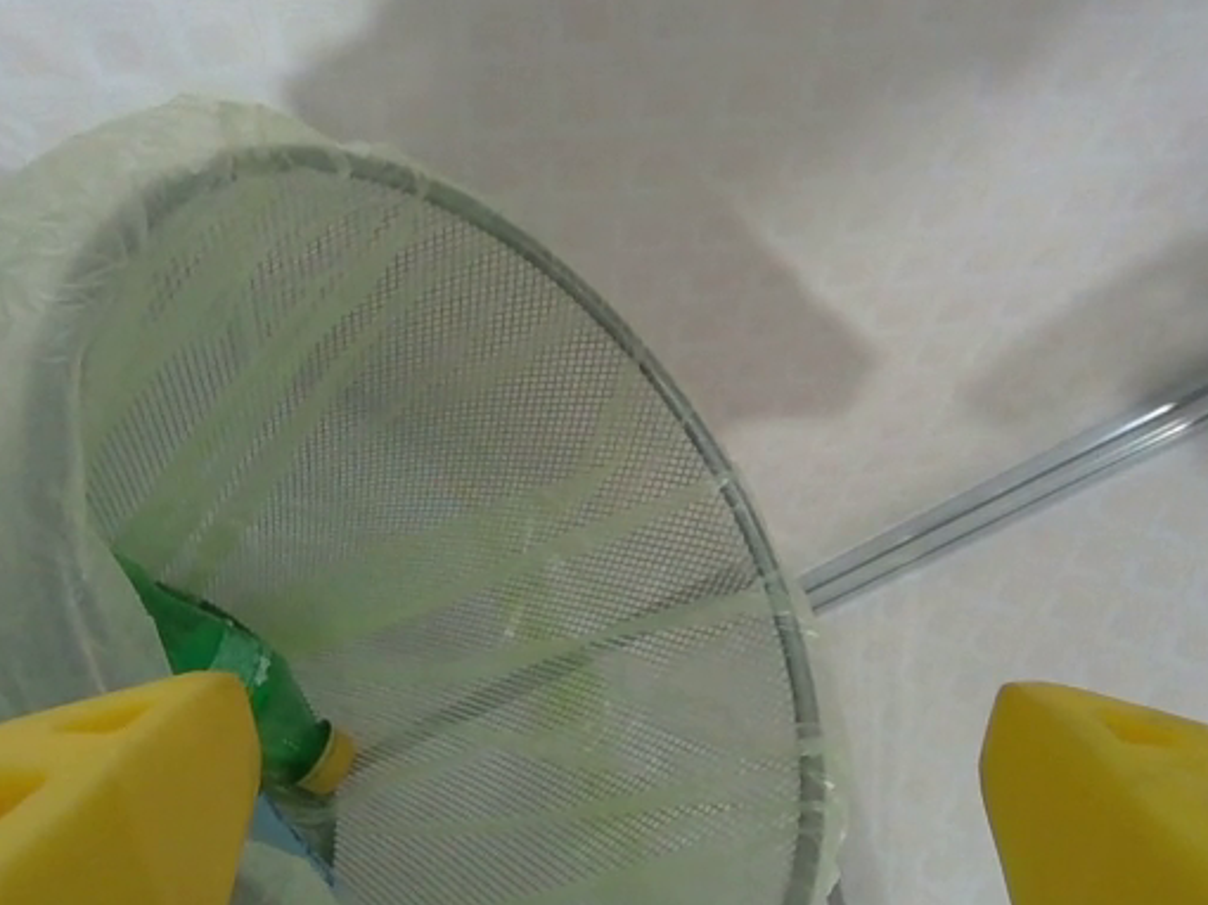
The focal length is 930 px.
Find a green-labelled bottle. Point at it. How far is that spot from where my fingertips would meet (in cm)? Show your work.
Where the fingertips would meet: at (619, 726), depth ~ 9.5 cm
Green-labelled bottle: at (306, 754), depth ~ 44.8 cm
Forward = object depth - fingertip depth = 44.8 - 9.5 = 35.3 cm
Right of the fingertips ~ -14.8 cm
Down from the fingertips ~ 12.5 cm
Distance = sqrt(forward**2 + right**2 + down**2) = sqrt(35.3**2 + (-14.8)**2 + 12.5**2) = 40.3 cm
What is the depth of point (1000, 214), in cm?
60.3
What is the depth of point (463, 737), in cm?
41.9
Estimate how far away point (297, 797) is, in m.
0.450
